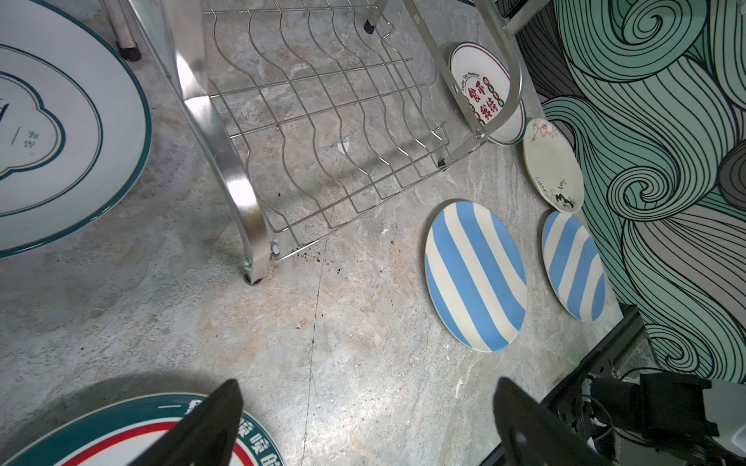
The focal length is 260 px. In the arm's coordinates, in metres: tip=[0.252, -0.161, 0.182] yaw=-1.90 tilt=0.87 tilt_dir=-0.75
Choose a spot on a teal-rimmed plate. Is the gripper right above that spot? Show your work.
Teal-rimmed plate: at (60, 133)
Where the gripper would land: (284, 352)
Offset right in the image ≈ -0.184 m
Offset up in the image ≈ 0.158 m
Image right, in the arm's axes = (cos(yaw), sin(yaw)) = (cos(-1.90), sin(-1.90)) = (-0.323, -0.946)
Image up, in the arm's axes = (-sin(yaw), cos(yaw)) = (0.946, -0.323)
Move = offset right * image right + offset up * image up = -0.184 * (-0.323, -0.946) + 0.158 * (0.946, -0.323) = (0.209, 0.123) m
Goal = tip + move = (0.252, -0.161) + (0.209, 0.123) = (0.461, -0.038) m
Distance to move = sqrt(0.209^2 + 0.123^2) = 0.243 m
Lined up (within 0.02 m)? 0.243 >= 0.02, so no
